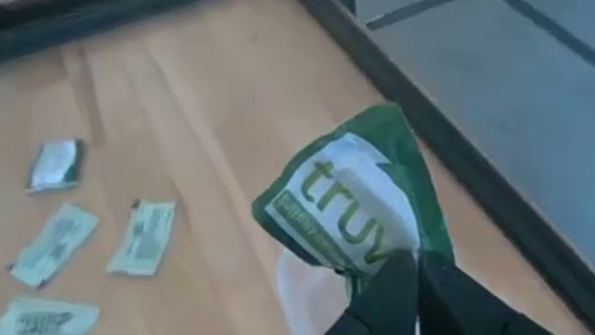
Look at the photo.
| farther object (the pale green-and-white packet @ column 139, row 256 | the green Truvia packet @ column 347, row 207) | pale green-and-white packet |
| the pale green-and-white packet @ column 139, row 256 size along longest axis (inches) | 2 |
